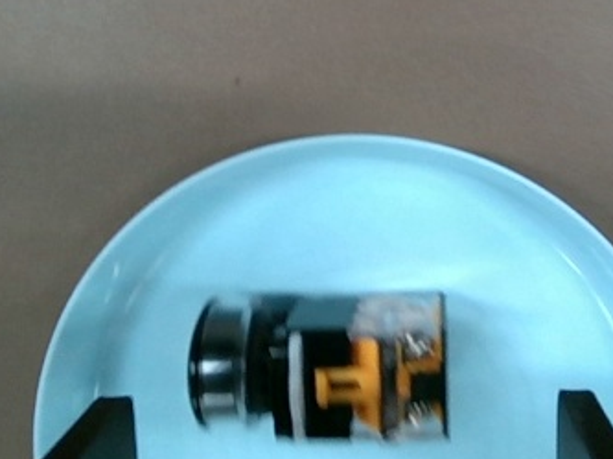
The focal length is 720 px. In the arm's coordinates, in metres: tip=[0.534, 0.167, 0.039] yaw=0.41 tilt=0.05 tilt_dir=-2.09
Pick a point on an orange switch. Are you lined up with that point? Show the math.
Orange switch: at (323, 365)
Spot straight below the gripper: (357, 376)
Gap right in the image ≈ -0.009 m
Gap up in the image ≈ 0.003 m
Image right, in the arm's axes = (cos(yaw), sin(yaw)) = (cos(0.41), sin(0.41)) = (0.917, 0.399)
Image up, in the arm's axes = (-sin(yaw), cos(yaw)) = (-0.399, 0.917)
Move = gap right · image right + gap up · image up = -0.009 · (0.917, 0.399) + 0.003 · (-0.399, 0.917) = (-0.009, -0.001) m
Goal = tip + move = (0.534, 0.167) + (-0.009, -0.001) = (0.525, 0.166) m
Distance to move = √((-0.009)² + (-0.001)²) = 0.009 m
Lined up (within 0.02 m)? 0.009 < 0.02, so yes
